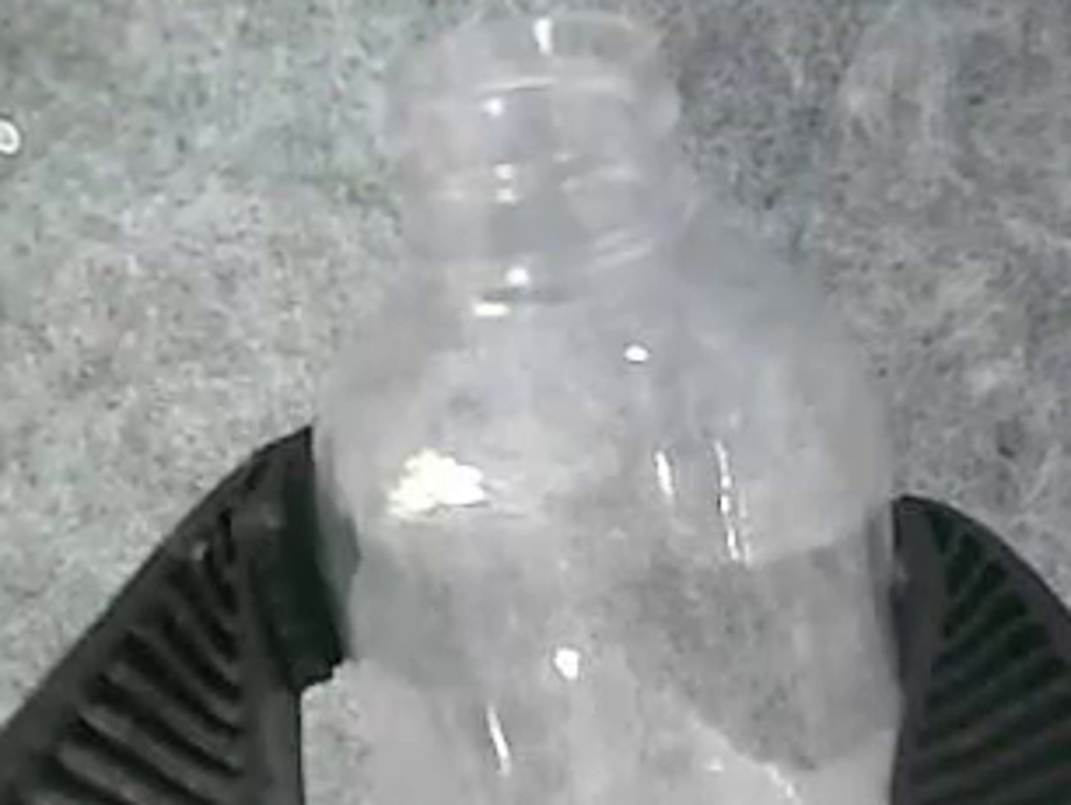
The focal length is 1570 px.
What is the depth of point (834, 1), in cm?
17.4
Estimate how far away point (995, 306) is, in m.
0.18
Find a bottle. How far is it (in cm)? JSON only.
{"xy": [607, 460], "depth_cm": 12.3}
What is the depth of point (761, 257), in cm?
17.6
